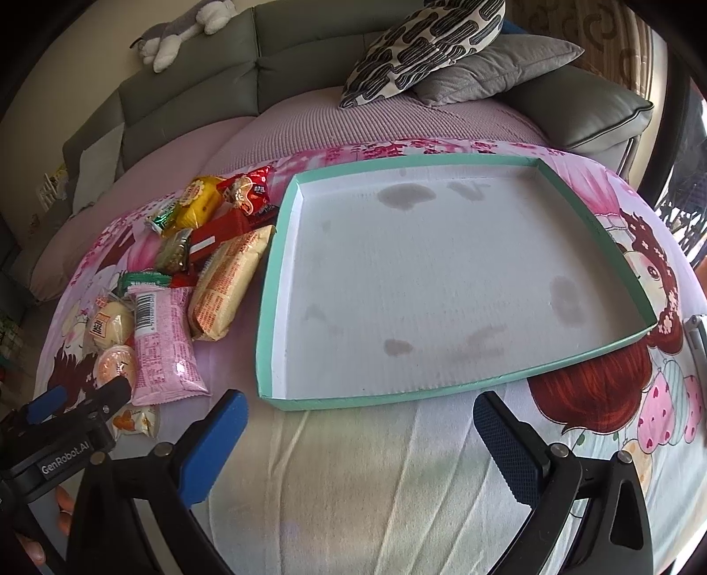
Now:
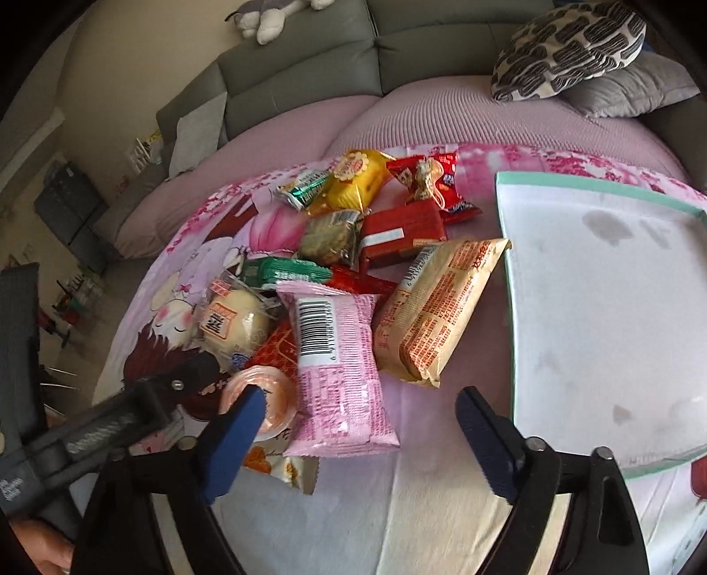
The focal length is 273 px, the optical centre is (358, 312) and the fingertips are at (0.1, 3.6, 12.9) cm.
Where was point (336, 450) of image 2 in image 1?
[163, 396]
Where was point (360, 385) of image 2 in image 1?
[168, 344]
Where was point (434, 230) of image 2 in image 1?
[235, 232]
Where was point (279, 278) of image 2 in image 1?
[132, 286]
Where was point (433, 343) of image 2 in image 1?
[211, 309]
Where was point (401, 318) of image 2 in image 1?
[195, 297]
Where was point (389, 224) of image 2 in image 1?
[207, 234]
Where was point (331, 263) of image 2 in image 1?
[175, 272]
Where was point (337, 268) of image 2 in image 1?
[176, 274]
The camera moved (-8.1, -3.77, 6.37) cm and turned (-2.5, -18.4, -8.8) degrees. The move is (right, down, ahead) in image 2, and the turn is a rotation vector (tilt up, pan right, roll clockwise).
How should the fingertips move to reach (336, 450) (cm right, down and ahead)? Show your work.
In image 1: (163, 396)
Lens distortion: large, but it has little effect on this depth
Corrected for the turn = (163, 396) rotated by (2.5, 18.4, 8.8) degrees = (267, 352)
Shift in y = 352 - 450 = -98 px
Pixels from centre = 352 - 312 = 40 px
Depth = (focal length · move down - pixels from centre · move ahead) / shift = (273 · (-3.77) - 40 · 6.37) / (-98) = (-1029.21 - 254.8) / (-98) = -1284.01 / (-98) = 13.1 cm
Right of the camera ≈ -1.2 cm
Down from the camera ≈ 7.3 cm
Offset = (right, down, depth) - fingertips = (-1.2, 7.3, 13.1) - (0.1, 3.6, 12.9) = (-1.3, 3.7, 0.2) cm
Between the fingers? no
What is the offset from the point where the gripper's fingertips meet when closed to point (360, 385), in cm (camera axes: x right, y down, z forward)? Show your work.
In image 1: (168, 344)
Lens distortion: too large to triangulate
Estimated depth ≈ 13.2 cm
Right of the camera = (x - centre x) · depth / focal length = (360 - 358) · 13.2 / 273 = 0.1 cm
Down from the camera = (y - centre y) · depth / focal length = (385 - 312) · 13.2 / 273 = 3.5 cm
Offset = (right, down, depth) - fingertips = (0.1, 3.5, 13.2) - (0.1, 3.6, 12.9) = (0.0, -0.1, 0.3) cm
Between the fingers? yes
